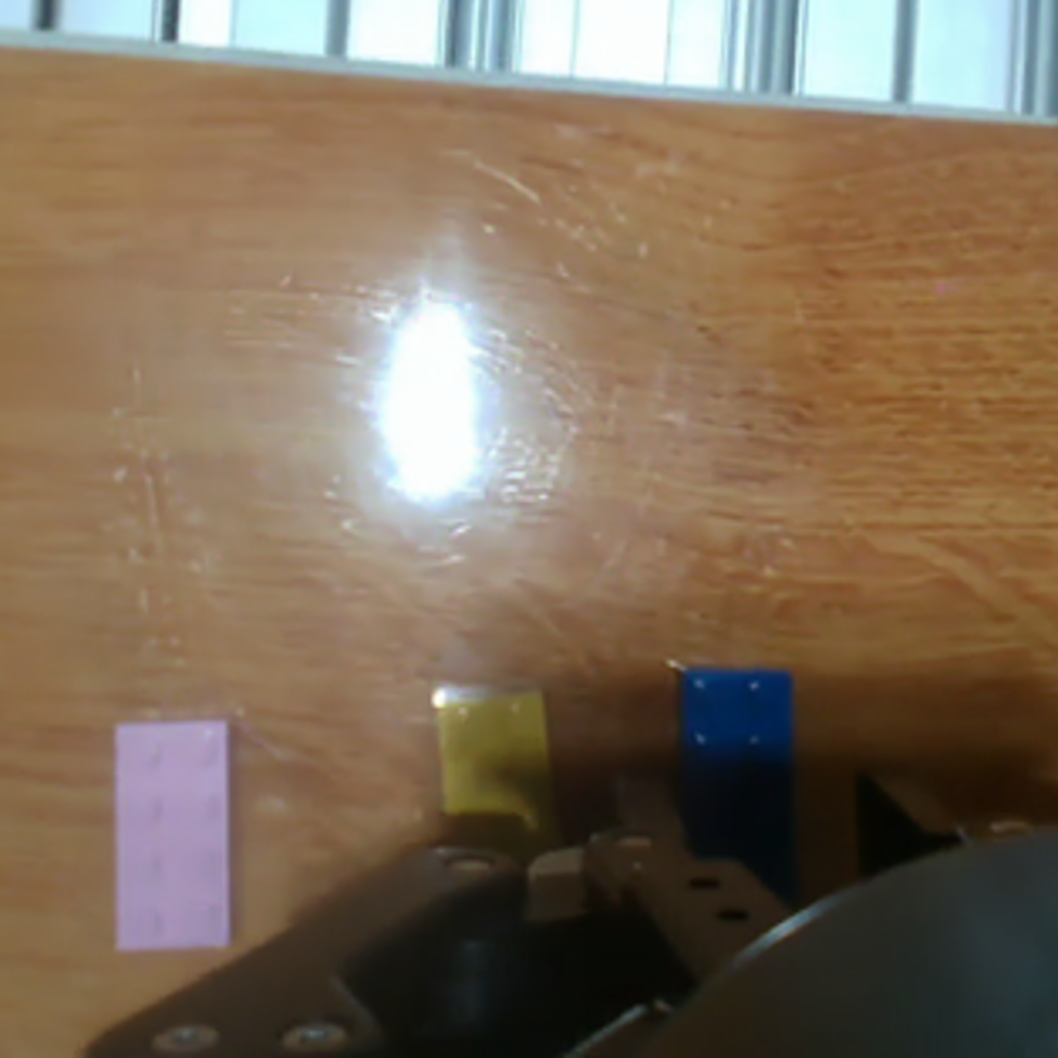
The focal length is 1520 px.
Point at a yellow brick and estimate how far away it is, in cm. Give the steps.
Pixel: (486, 753)
Edge pixels: (491, 692), (491, 813)
Size in the image = 813 - 692 = 121 px
Physical size ≈ 1.8 cm
Distance from the camera = focal length × physical size / size in the image = 1520 × 1.8 / 121 = 22.6 cm
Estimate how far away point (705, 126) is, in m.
0.240
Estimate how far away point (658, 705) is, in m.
0.233
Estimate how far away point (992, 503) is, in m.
0.236
